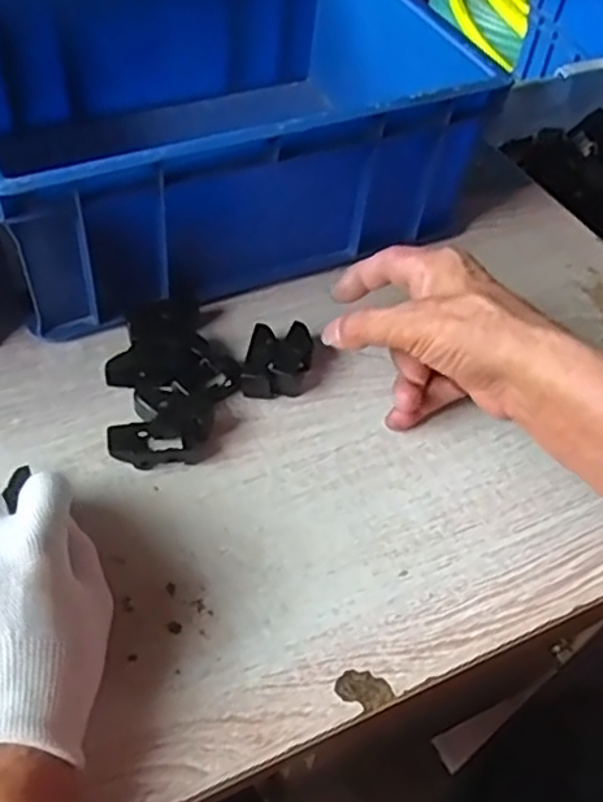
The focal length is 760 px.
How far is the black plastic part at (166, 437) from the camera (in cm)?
44.9
